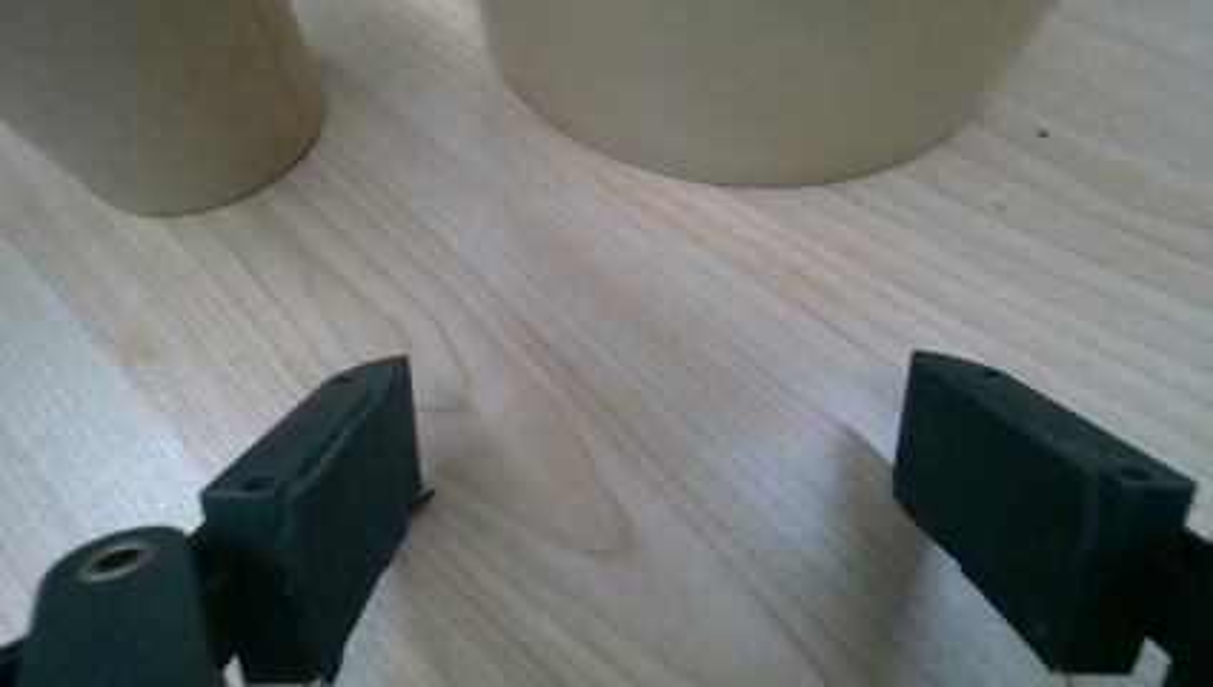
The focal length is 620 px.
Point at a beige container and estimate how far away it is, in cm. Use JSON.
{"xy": [725, 93], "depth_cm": 11.2}
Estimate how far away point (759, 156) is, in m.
0.125
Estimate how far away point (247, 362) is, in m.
0.112
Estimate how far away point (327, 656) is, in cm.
6.1
